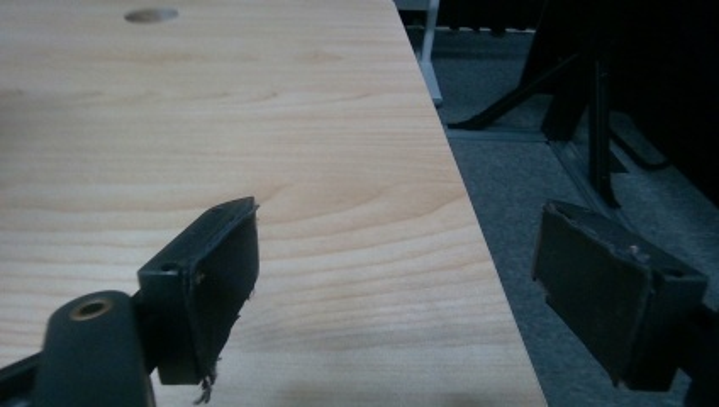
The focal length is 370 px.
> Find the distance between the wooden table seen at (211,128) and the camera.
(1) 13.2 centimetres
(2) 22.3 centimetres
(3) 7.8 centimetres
(2)
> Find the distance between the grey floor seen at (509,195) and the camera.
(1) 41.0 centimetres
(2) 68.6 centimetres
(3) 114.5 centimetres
(3)
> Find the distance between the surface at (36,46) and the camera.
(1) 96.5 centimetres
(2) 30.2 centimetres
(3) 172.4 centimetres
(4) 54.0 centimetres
(2)
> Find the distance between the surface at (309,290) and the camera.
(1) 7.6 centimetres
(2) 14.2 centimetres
(2)
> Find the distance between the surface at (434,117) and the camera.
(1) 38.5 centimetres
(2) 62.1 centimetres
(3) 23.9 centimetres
(3)
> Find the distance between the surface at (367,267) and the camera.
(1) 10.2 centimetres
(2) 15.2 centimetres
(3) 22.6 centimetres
(2)
